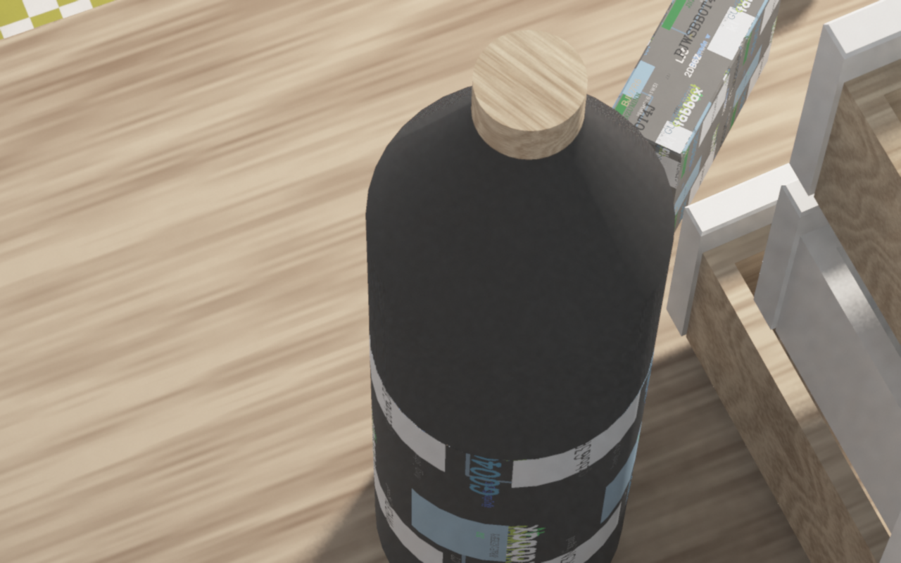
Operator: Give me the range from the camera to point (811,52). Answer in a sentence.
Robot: I'd say 1143 mm.
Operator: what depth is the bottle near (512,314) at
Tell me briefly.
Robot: 824 mm or so.
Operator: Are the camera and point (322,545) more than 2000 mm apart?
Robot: No
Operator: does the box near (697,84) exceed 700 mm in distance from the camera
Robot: Yes
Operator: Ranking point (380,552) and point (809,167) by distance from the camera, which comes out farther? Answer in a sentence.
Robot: Point (380,552) sits farther back.
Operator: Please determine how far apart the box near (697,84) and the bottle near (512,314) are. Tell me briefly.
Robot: Roughly 250 mm in a straight line.
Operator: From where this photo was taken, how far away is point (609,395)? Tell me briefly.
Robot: 883 mm from the camera.
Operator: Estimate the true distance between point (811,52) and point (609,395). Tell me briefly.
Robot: ~300 mm
